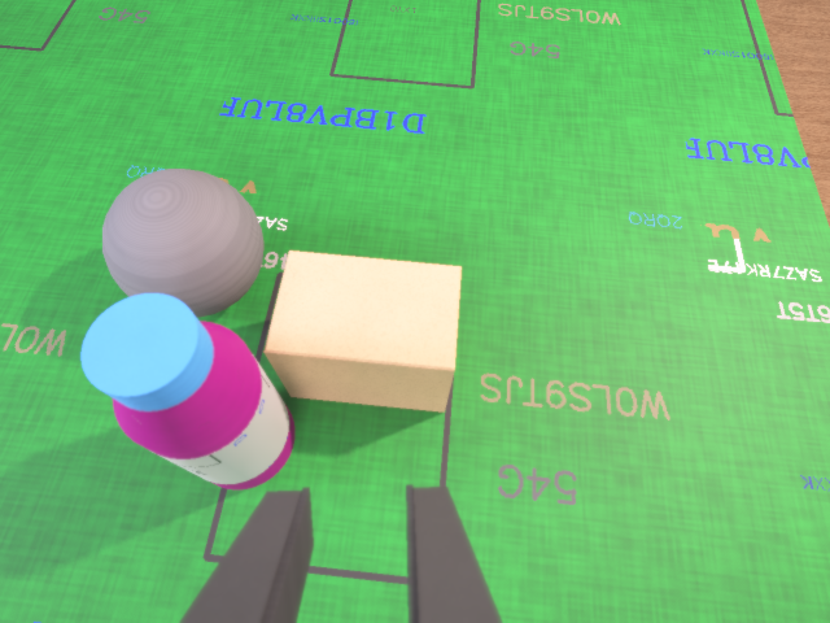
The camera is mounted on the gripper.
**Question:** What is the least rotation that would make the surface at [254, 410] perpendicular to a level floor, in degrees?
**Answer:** Roughly 0°

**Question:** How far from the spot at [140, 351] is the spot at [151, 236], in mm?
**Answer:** Roughly 83 mm

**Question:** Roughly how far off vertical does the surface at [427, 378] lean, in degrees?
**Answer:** Roughly 0°

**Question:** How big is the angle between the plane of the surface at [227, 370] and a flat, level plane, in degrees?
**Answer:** Roughly 66°

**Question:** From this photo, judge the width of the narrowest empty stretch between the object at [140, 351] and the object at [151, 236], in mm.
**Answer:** Roughly 29 mm

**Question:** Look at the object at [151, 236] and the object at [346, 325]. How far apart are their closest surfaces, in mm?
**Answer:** Roughly 21 mm

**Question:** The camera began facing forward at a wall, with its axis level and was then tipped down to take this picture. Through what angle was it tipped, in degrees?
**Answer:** Roughly 63°

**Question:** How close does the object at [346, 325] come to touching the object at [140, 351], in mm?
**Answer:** Roughly 4 mm

